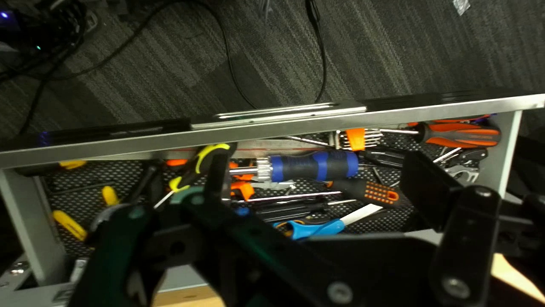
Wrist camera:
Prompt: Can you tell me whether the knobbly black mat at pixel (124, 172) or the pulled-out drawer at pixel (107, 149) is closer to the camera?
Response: It's the pulled-out drawer.

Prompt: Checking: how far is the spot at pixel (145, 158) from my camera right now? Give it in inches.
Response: Its depth is about 15.9 in.

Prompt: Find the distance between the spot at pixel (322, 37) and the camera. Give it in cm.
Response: Roughly 125.5 cm from the viewpoint.

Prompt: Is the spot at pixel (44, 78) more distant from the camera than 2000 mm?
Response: No

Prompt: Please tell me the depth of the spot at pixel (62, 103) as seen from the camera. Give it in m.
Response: About 1.188 m from the camera.

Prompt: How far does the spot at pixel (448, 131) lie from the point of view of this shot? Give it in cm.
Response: Estimated at 42.7 cm.

